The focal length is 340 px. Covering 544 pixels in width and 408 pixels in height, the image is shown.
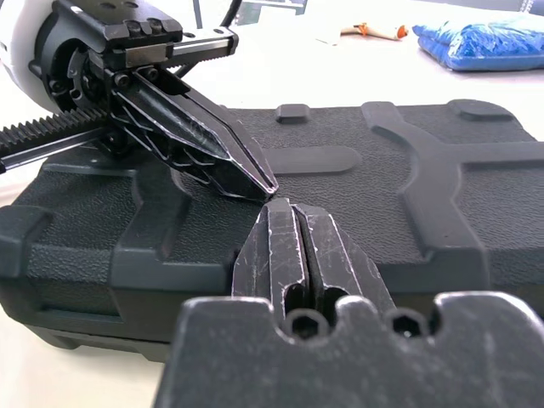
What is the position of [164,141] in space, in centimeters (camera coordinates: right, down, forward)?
(-3.9, -2.3, 12.7)

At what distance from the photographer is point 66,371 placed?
14.2cm

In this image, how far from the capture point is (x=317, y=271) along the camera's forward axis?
0.223 feet

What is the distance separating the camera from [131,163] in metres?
0.15

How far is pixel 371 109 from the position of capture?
183mm

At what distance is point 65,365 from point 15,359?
24mm

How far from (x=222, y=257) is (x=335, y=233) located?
0.04 meters

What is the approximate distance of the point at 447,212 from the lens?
0.12 metres

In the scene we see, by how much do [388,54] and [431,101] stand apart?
17.3cm

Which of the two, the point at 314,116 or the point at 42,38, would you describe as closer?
the point at 42,38

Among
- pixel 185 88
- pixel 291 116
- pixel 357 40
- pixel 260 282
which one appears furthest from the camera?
pixel 357 40

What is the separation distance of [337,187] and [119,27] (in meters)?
0.10

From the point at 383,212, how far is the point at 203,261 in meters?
0.06

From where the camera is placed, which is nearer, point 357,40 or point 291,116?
point 291,116

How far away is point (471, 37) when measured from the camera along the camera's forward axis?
1.236 ft

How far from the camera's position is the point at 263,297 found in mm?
63

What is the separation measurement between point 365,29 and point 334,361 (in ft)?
1.94

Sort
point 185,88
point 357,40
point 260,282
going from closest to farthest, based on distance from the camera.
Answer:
point 260,282 → point 185,88 → point 357,40

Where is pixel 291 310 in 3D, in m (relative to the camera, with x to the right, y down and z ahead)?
(0.005, 0.021, 0.065)

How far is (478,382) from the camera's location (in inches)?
1.51

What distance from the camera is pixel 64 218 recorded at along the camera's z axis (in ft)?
0.40

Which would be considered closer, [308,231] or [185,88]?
[308,231]

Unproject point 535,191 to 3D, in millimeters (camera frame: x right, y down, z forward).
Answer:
(100, -4, 123)
